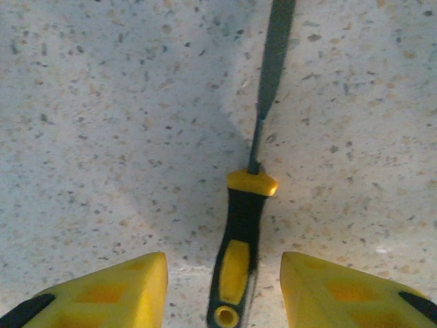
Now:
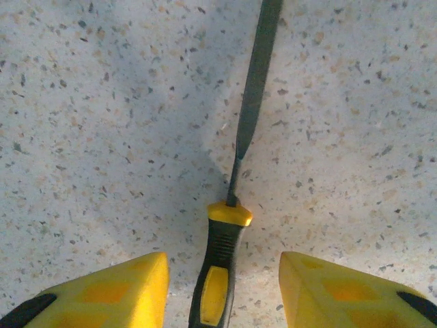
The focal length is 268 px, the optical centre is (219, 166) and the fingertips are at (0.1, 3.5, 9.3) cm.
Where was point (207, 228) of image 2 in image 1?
[227, 199]
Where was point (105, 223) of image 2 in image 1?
[126, 193]
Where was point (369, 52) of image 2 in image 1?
out of view
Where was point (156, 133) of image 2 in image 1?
[172, 96]
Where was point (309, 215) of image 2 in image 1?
[347, 186]
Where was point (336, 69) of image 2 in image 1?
[384, 1]
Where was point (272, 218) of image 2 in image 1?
[302, 189]
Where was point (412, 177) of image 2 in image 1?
out of view
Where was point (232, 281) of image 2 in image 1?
[255, 257]
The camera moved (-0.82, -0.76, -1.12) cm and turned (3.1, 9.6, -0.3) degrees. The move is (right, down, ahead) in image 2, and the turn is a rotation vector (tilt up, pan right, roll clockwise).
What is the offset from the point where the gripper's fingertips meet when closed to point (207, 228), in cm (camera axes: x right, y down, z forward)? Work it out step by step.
Match in image 1: (227, 199)
Lens distortion: small
Without the rotation = (227, 199) rotated by (-3.1, -9.6, 0.3) degrees = (182, 214)
Disparity in x = 182 − 207 = -25 px
Pixels from centre = 182 − 219 = -37 px
Depth = (focal length × move right − pixels from centre × move ahead) ÷ disparity = (268 × (-0.82) − (-37) × (-1.12)) ÷ (-25) = (-219.76 − 41.44) ÷ (-25) = -261.2 ÷ (-25) = 10.4 cm
Right of the camera = (x − centre x) × depth ÷ focal length = (207 − 219) × 10.4 ÷ 268 = -0.5 cm
Down from the camera = (y − centre y) × depth ÷ focal length = (228 − 166) × 10.4 ÷ 268 = 2.4 cm
From the fingertips = (right, down, depth) − fingertips = (-0.5, 2.4, 10.4) − (0.1, 3.5, 9.3) = (-0.6, -1.1, 1.1) cm
Between the fingers? maybe
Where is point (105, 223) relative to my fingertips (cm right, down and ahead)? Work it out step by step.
Match in image 1: (126, 193)
Lens distortion: small
Without the rotation = (126, 193) rotated by (-3.1, -9.6, 0.3) degrees = (71, 210)
Disparity in x = 71 − 105 = -34 px
Pixels from centre = 71 − 219 = -148 px
Depth = (focal length × move right − pixels from centre × move ahead) ÷ disparity = (268 × (-0.82) − (-148) × (-1.12)) ÷ (-34) = (-219.76 − 165.76) ÷ (-34) = -385.52 ÷ (-34) = 11.3 cm
Right of the camera = (x − centre x) × depth ÷ focal length = (105 − 219) × 11.3 ÷ 268 = -4.8 cm
Down from the camera = (y − centre y) × depth ÷ focal length = (223 − 166) × 11.3 ÷ 268 = 2.4 cm
From the fingertips = (right, down, depth) − fingertips = (-4.8, 2.4, 11.3) − (0.1, 3.5, 9.3) = (-4.9, -1.1, 2.0) cm
Between the fingers? no
